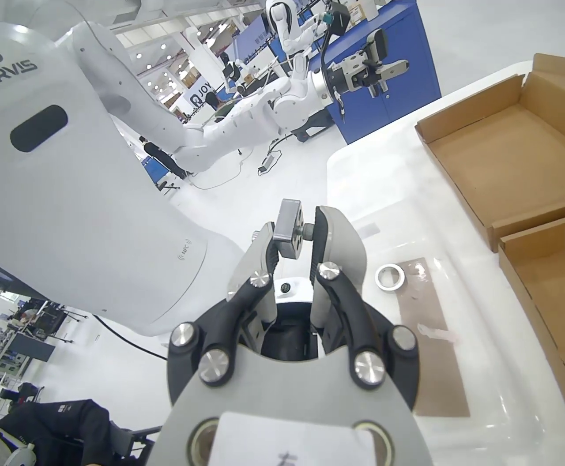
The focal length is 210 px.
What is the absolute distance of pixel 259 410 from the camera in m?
0.050

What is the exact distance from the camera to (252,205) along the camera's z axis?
7.770 feet

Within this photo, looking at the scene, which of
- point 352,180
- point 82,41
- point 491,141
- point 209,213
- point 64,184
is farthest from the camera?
point 209,213

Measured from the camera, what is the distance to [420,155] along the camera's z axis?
49.5cm

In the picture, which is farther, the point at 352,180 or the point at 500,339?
the point at 352,180

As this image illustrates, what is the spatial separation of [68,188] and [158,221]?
0.403 ft

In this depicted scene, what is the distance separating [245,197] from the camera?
102.07 inches

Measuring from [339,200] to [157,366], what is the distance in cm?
220.9

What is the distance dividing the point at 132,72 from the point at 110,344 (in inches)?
131.50

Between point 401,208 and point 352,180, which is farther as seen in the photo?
point 352,180

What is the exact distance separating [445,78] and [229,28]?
5.397m

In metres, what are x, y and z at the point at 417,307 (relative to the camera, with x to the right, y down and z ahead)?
(0.195, 0.134, 0.321)

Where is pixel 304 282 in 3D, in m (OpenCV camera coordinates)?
(0.068, 0.272, 0.929)

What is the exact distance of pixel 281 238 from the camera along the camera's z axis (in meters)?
0.113

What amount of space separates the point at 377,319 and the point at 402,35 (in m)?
1.469

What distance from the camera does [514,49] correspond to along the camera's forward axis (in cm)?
150.8

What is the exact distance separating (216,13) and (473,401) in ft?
23.914

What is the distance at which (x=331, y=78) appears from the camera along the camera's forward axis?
41.9 cm

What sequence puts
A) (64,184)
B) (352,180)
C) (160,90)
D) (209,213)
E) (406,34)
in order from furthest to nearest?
(160,90)
(209,213)
(406,34)
(352,180)
(64,184)

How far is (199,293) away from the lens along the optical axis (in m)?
0.360

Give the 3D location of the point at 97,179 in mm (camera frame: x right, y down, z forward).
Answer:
(-240, -51, 248)

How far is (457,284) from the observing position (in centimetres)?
30.9

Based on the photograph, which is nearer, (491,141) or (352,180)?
(491,141)
